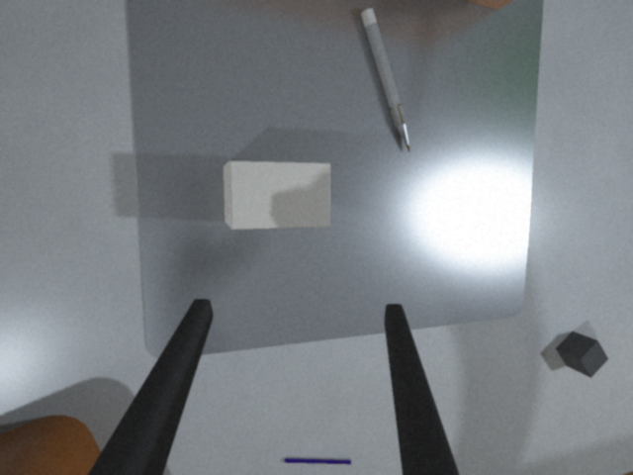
Side of the cube @ (582, 353) with respect to the end effector: left or right?
Answer: right
Tell me how far into the scene the pen sits, measured from the camera.
Answer: about 301 millimeters
Moving forward 40 millimeters along where it's aimed, does the hand stay short of the driver bit? Answer yes or no.
Answer: yes
Find the left/right offset of the pen relative to the tips of the gripper.
Answer: right by 53 millimeters
How far is it, along the gripper's heading, from the fingertips to the block @ (276, 194)?
Answer: about 100 millimeters
Question for the scene: gripper goes 70 millimeters ahead in its facing direction — is the cube @ (582, 353) still beyond it? Answer yes or no.
Answer: yes
Tell me how far the end effector's fingertips are from the surface at (226, 147).
Answer: about 172 millimeters
Measure the gap from the fingertips to the surface at (296, 47).
Answer: about 218 millimeters
